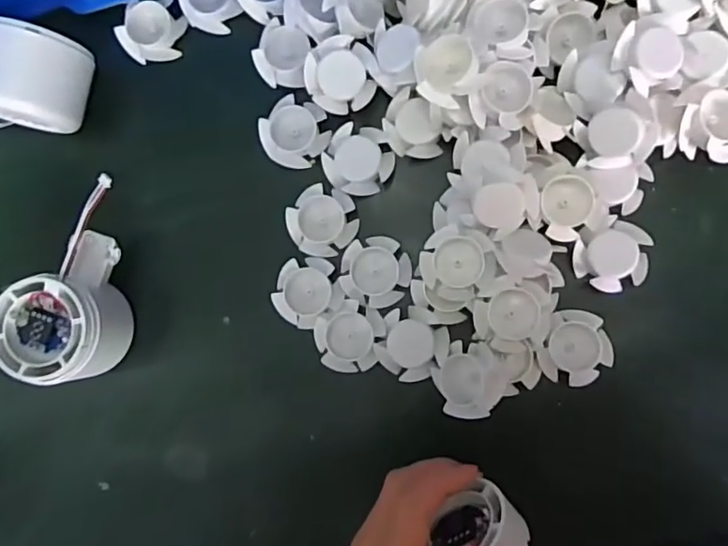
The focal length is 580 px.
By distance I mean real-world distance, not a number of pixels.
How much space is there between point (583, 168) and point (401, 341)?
14.0 centimetres

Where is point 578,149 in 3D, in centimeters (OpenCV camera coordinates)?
(12.0, -6.9, 32.1)

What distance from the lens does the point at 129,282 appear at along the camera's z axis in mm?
352

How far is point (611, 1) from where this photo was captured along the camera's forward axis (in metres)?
0.319

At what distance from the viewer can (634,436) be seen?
31.6 cm

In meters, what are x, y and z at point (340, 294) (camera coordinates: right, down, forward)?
(-0.014, 0.012, 0.333)

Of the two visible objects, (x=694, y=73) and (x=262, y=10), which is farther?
(x=262, y=10)

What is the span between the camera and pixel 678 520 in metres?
0.306

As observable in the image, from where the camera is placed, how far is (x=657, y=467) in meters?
0.311

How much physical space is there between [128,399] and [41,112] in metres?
0.173

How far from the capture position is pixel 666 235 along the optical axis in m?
0.321

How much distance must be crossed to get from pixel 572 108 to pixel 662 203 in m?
0.074

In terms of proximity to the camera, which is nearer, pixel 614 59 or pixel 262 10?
pixel 614 59

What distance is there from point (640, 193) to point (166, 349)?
0.291m

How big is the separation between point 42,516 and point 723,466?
0.399m

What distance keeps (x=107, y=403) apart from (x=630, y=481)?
300 millimetres

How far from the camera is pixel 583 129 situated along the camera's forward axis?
1.019 ft

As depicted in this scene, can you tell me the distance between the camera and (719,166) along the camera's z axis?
0.317 m

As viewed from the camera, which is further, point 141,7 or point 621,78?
point 141,7

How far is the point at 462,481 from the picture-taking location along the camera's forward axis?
0.283 metres

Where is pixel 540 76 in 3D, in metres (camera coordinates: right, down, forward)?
(0.100, -0.112, 0.325)
